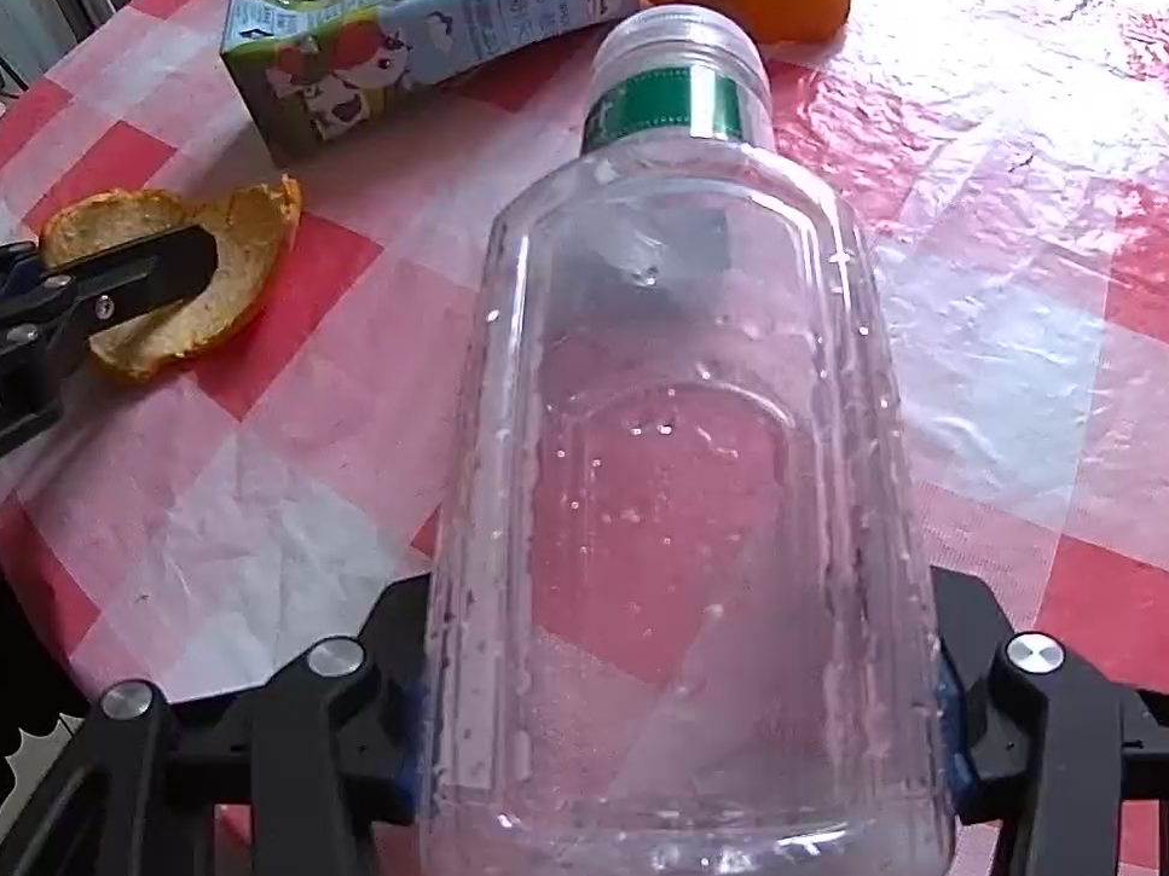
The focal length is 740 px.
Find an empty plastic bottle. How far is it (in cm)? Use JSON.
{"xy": [687, 489], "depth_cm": 8.4}
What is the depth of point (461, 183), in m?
0.185
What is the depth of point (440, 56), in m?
0.189
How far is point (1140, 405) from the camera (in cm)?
13.8
